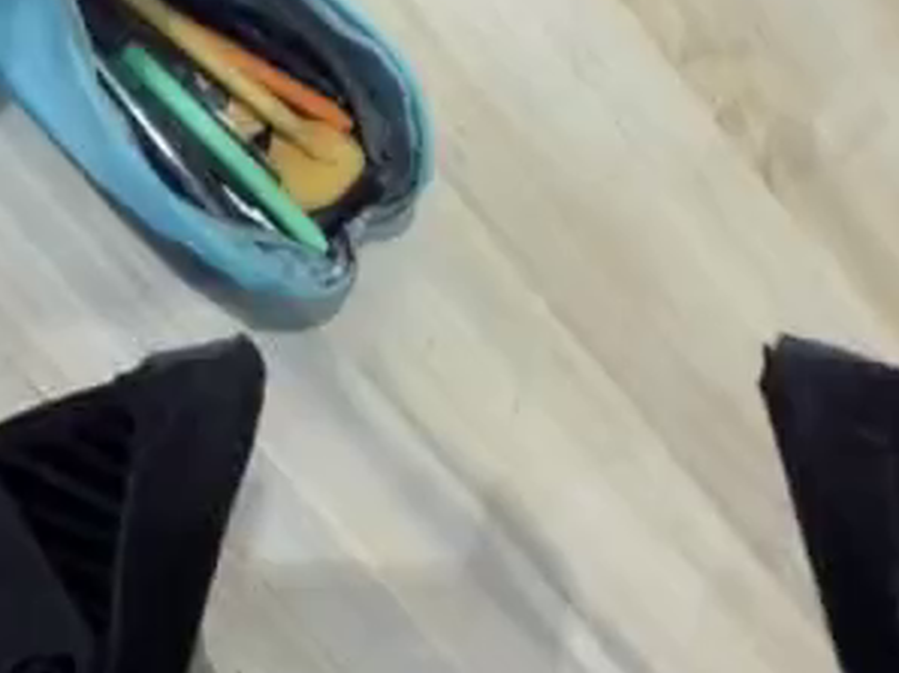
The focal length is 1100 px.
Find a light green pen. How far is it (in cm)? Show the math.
Pixel: (197, 119)
Opposite edges: (126, 47), (324, 251)
Apparent span = sqrt((324 - 126)^2 + (251 - 47)^2) = 284 px
Physical span: about 11.4 cm
Depth = focal length * physical span / apparent span = 1100 * 11.4 / 284 = 44.2 cm
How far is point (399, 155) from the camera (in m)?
0.463
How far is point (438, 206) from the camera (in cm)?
52.5
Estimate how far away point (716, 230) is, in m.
0.568
